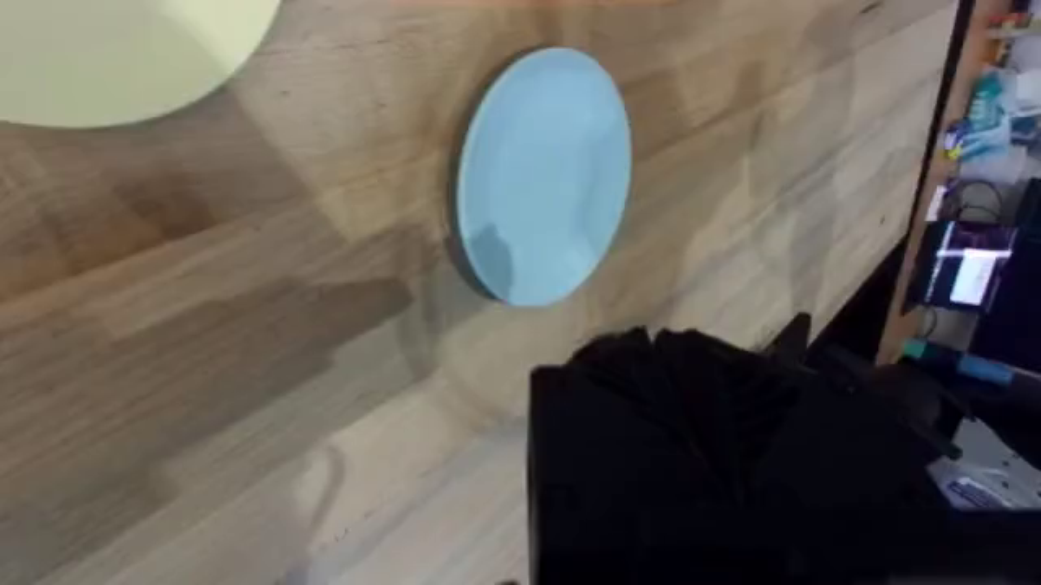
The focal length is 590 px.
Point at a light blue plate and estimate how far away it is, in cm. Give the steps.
Location: (545, 176)
Endpoints: (537, 305), (544, 50)
Size in pixels = √((544 - 537)² + (305 - 50)²) = 255 px
True size ≈ 11.2 cm
Distance from the camera = focal length · true size / size in pixels = 590 · 11.2 / 255 = 25.9 cm
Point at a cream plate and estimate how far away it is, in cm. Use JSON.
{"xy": [113, 59], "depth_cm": 14.3}
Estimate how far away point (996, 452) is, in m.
0.457
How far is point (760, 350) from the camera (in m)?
0.556
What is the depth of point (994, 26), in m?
1.697
